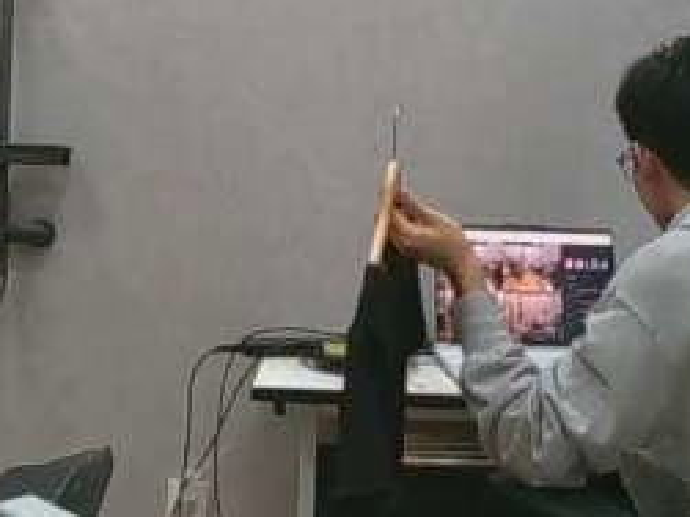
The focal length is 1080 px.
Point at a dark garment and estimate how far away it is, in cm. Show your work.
Pixel: (388, 331)
Endpoints: (357, 496), (401, 258)
Size in the image = sqrt((401 - 357)**2 + (496 - 258)**2) = 242 px
Actual size ~ 28.9 cm
Distance from the camera = focal length * actual size / size in the image = 1080 * 28.9 / 242 = 129.0 cm
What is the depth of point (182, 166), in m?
2.240
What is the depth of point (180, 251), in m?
2.248
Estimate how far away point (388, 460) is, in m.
1.163
